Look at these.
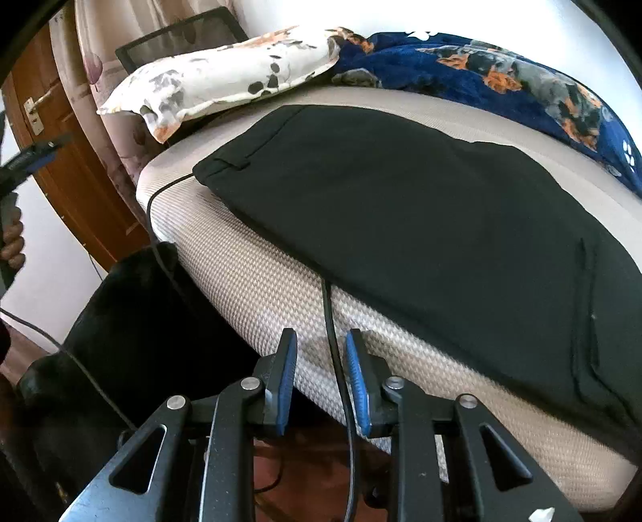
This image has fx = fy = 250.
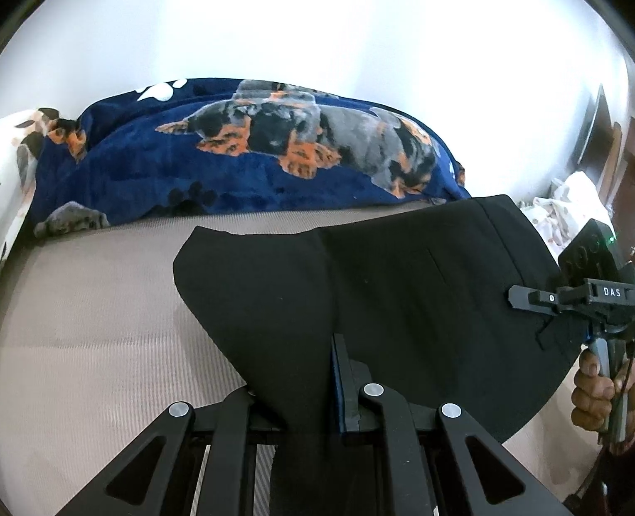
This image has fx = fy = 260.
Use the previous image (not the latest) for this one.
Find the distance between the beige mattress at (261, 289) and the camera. 15 centimeters
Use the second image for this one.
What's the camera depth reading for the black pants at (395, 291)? 16 centimeters
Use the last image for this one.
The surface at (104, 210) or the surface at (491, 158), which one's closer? The surface at (104, 210)
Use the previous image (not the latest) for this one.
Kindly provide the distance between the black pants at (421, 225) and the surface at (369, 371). 9 centimeters
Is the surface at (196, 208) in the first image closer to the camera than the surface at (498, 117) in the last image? Yes
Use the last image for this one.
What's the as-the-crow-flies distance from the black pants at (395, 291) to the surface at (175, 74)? 45 centimeters
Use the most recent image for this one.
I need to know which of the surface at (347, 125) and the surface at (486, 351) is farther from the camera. The surface at (347, 125)
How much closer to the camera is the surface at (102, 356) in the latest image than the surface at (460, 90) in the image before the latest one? 20 centimeters
